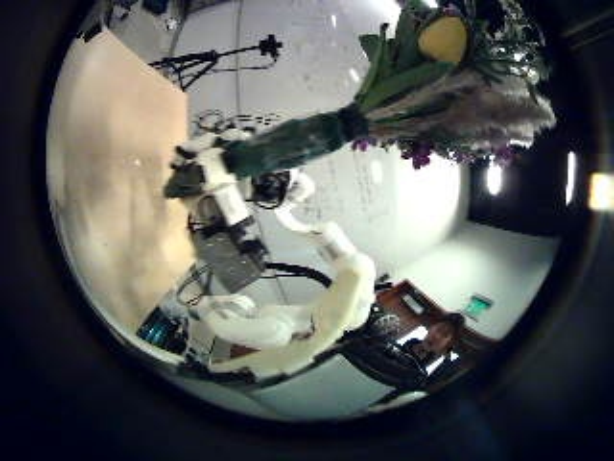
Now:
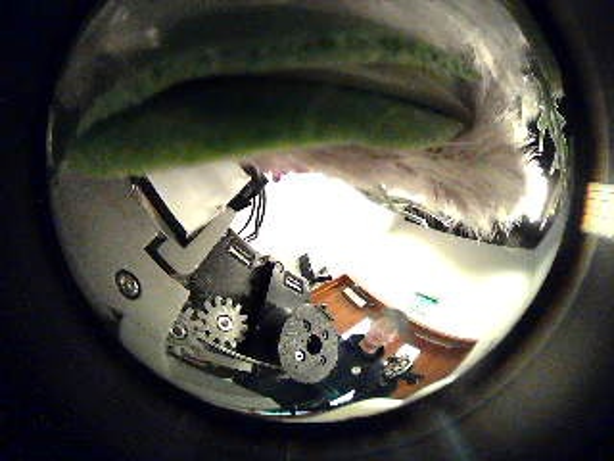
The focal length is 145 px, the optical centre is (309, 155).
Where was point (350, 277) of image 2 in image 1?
[410, 282]
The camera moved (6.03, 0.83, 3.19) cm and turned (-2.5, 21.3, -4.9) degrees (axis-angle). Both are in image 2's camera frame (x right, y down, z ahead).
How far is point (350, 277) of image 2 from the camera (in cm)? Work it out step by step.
In image 1: (410, 282)
Lens distortion: too large to triangulate
Estimated depth ~ 123.2 cm
